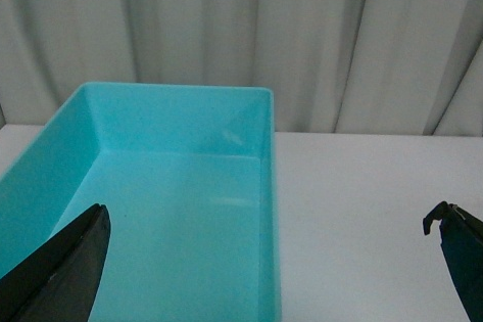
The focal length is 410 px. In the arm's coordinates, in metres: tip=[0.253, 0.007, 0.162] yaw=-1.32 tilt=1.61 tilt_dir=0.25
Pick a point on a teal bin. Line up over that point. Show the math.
Teal bin: at (16, 208)
Going straight down, the gripper lands: below the image
Gap right in the image ≈ -0.199 m
Gap up in the image ≈ 0.212 m
Image right, in the arm's axes = (cos(yaw), sin(yaw)) = (cos(-1.32), sin(-1.32)) = (0.248, -0.969)
Image up, in the arm's axes = (-sin(yaw), cos(yaw)) = (0.969, 0.248)
Move = gap right × image right + gap up × image up = -0.199 × (0.248, -0.969) + 0.212 × (0.969, 0.248) = (0.156, 0.245) m
New position = tip + move = (0.253, 0.007) + (0.156, 0.245) = (0.409, 0.252) m
Distance to move = √(0.156² + 0.245²) = 0.290 m
Lined up to begin with (within 0.02 m)? 0.290 ≥ 0.02, so no
